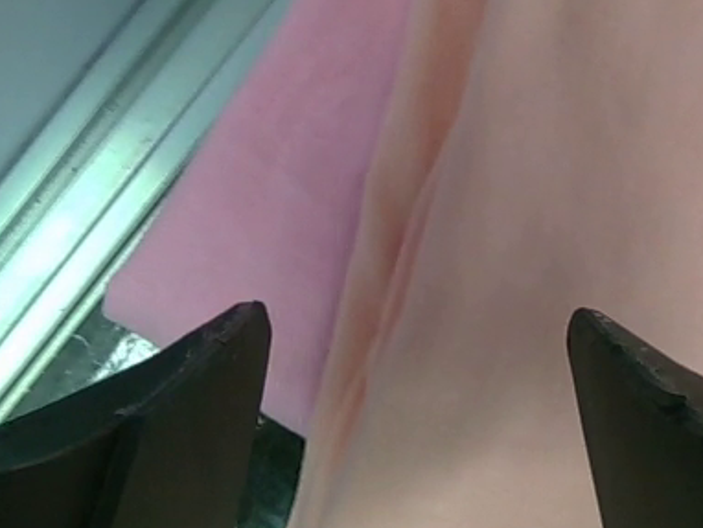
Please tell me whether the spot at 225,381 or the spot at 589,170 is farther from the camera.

spot at 589,170

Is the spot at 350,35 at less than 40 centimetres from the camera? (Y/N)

Y

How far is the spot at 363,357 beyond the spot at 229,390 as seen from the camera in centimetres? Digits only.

5.1

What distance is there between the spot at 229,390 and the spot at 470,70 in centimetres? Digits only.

8.4

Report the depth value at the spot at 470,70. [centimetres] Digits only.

15.4

